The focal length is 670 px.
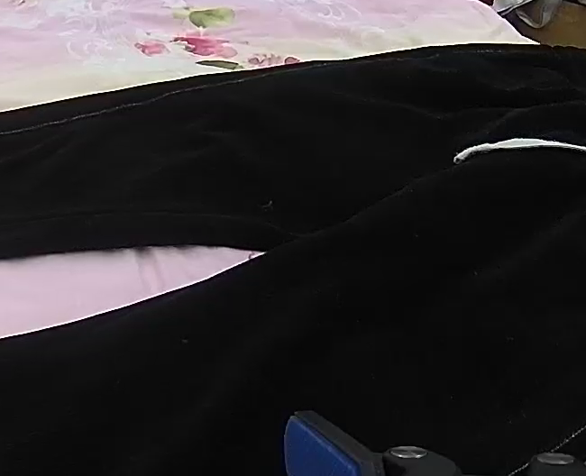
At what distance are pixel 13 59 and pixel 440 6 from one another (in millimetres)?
531

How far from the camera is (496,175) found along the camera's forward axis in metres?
0.45

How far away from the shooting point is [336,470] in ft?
0.36

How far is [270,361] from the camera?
323 mm

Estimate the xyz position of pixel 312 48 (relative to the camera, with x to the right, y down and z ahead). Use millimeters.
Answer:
(26, -197, 687)

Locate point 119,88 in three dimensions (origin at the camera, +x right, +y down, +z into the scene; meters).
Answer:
(-0.152, -0.135, 0.579)

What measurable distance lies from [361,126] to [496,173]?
0.13m

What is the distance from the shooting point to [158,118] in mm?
528

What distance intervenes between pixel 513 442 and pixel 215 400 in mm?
149

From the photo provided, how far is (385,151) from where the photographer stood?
51.2cm

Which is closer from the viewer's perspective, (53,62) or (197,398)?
(197,398)

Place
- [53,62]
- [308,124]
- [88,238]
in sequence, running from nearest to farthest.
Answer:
[88,238] < [308,124] < [53,62]

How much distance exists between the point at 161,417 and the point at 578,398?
215mm

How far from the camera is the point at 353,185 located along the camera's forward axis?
0.48 m

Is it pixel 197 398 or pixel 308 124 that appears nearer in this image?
pixel 197 398

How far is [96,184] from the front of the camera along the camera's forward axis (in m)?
0.46

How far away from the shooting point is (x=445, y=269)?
1.295 ft

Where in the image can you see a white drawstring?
(517, 144)
